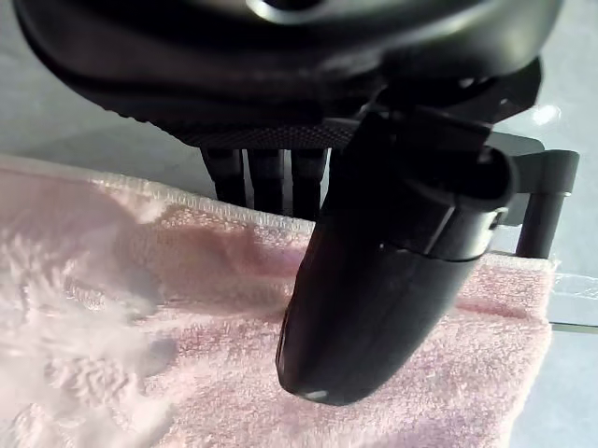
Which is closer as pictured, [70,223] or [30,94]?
[70,223]

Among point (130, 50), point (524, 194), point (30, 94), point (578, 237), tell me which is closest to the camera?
point (130, 50)

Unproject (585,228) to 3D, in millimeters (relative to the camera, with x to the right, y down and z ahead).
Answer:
(198, -7, 211)

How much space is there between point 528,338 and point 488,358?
0.86 inches

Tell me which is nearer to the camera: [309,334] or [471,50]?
[471,50]

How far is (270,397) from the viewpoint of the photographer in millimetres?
128

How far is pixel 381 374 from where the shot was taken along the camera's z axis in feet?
0.229

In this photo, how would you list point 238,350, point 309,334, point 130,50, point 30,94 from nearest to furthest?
point 130,50 → point 309,334 → point 238,350 → point 30,94

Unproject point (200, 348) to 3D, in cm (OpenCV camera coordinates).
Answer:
(-4.8, 4.8, 12.4)

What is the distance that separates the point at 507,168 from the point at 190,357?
0.434 feet

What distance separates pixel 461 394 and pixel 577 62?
0.768 feet

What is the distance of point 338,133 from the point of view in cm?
6.8

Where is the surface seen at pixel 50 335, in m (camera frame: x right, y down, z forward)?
(-0.125, 0.047, 0.138)

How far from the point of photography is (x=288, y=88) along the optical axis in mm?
48

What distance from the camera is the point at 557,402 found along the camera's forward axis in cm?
22.4

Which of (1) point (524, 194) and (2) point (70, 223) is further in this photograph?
(1) point (524, 194)

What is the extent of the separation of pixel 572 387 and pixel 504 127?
0.205m

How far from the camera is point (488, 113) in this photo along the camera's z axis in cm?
5.1

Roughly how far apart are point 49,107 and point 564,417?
0.425 meters

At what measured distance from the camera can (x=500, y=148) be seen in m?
0.177

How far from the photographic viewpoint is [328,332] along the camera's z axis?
6.6 centimetres

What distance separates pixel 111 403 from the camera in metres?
0.140

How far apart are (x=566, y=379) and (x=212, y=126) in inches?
11.78
